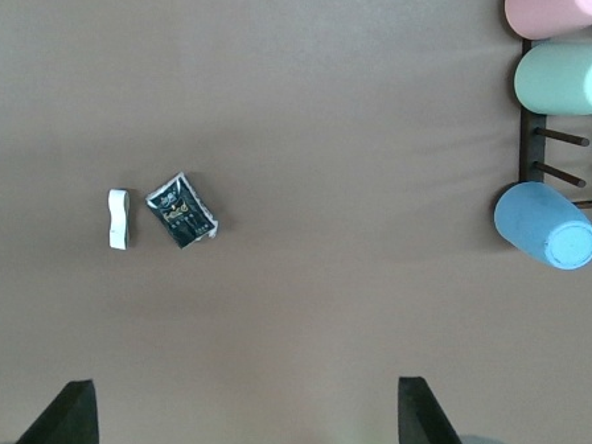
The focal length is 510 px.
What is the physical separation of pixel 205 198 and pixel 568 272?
46.2 centimetres

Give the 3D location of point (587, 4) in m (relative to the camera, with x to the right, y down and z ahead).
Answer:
(0.253, -0.189, 0.439)

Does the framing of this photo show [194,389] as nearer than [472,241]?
No

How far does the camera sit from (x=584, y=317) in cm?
67.1

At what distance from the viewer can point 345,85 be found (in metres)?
0.573

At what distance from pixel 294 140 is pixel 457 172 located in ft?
0.648

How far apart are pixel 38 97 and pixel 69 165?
0.277ft

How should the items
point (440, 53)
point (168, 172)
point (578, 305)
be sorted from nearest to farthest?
point (440, 53) < point (168, 172) < point (578, 305)

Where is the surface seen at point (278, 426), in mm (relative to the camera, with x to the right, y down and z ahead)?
(-25, 280, 714)

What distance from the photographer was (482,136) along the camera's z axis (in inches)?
23.38

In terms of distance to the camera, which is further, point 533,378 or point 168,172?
point 533,378

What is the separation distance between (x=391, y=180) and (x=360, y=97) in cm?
10.6

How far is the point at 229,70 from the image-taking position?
56.5 cm

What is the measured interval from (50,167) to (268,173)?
259mm

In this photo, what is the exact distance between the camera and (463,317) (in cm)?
66.7

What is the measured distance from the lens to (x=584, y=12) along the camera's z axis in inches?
17.51

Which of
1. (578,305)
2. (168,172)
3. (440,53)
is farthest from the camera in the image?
(578,305)

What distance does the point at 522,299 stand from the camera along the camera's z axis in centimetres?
66.1

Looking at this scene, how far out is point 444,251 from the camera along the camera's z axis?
0.639 m

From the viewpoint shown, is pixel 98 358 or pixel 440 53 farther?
pixel 98 358

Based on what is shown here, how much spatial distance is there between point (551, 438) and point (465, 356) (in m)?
0.185

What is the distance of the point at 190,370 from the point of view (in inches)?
26.94

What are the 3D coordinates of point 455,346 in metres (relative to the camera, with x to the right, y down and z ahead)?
(0.208, 0.163, 0.680)
